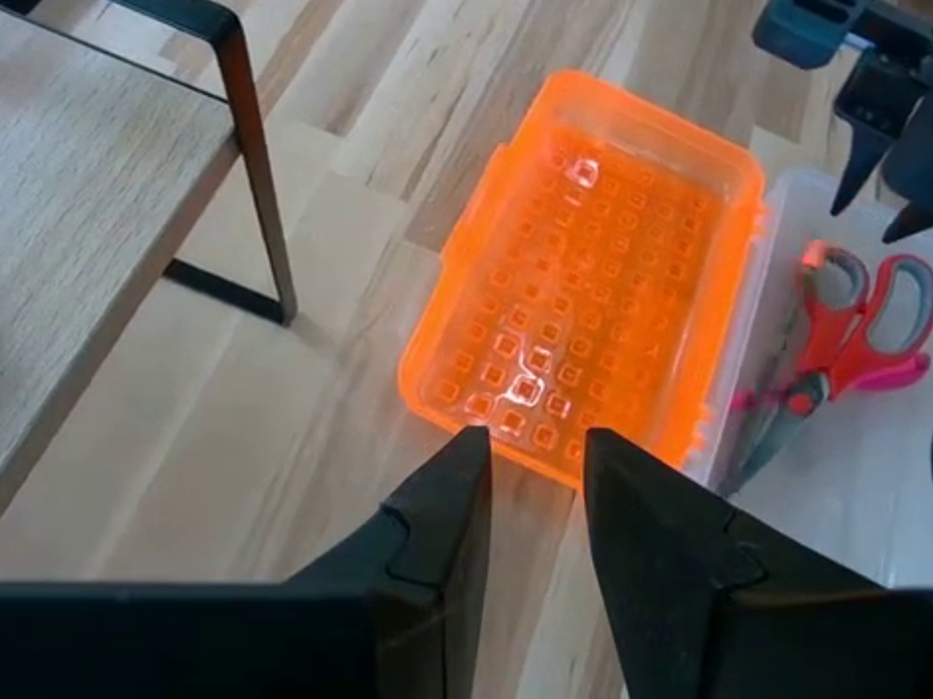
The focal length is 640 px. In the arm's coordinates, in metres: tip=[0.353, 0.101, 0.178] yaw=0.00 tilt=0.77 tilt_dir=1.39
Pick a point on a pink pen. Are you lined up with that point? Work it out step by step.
Pink pen: at (892, 375)
Spot straight below the gripper: (442, 560)
Offset right in the image ≈ 0.239 m
Offset up in the image ≈ 0.096 m
Image right, in the arm's axes = (cos(yaw), sin(yaw)) = (cos(0.00), sin(0.00)) = (1.000, 0.000)
Image up, in the arm's axes = (-sin(yaw), cos(yaw)) = (0.000, 1.000)
Move = offset right × image right + offset up × image up = 0.239 × (1.000, 0.000) + 0.096 × (0.000, 1.000) = (0.239, 0.096) m
Target = tip + move = (0.353, 0.101) + (0.239, 0.096) = (0.592, 0.197) m
Distance to move = √(0.239² + 0.096²) = 0.258 m
Lined up (within 0.02 m)? 0.258 ≥ 0.02, so no
